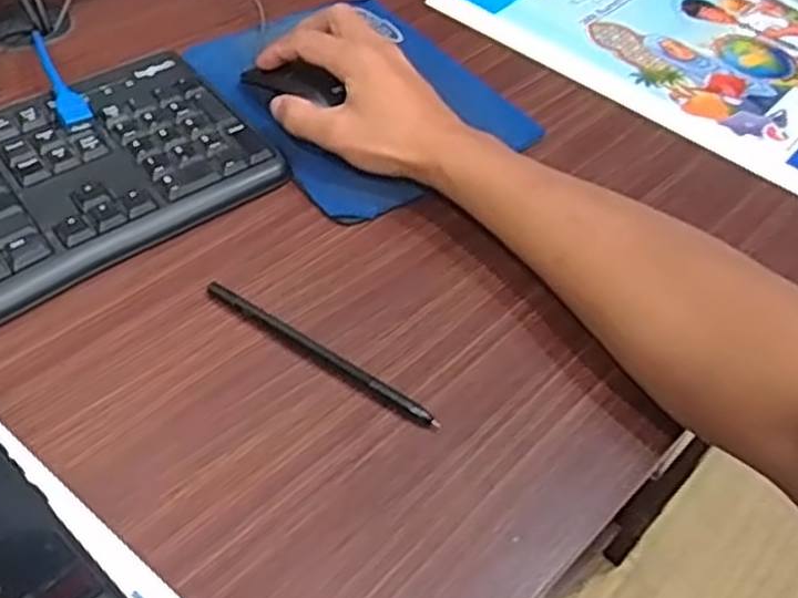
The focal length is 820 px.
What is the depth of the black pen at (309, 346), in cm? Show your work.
Opposite edges: (207, 285), (437, 425)
Actual size parallel to the image plane ≈ 13.8 cm
Size in the image = sqrt((437 - 207)^2 + (425 - 285)^2) = 269 px
Distance = focal length * actual size / size in the image = 820 * 13.8 / 269 = 42.1 cm
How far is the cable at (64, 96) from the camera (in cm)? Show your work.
Opposite edges: (34, 30), (81, 124)
Actual size parallel to the image plane ≈ 6.9 cm
Size in the image = sqrt((81 - 34)^2 + (124 - 30)^2) = 105 px
Distance = focal length * actual size / size in the image = 820 * 6.9 / 105 = 53.9 cm
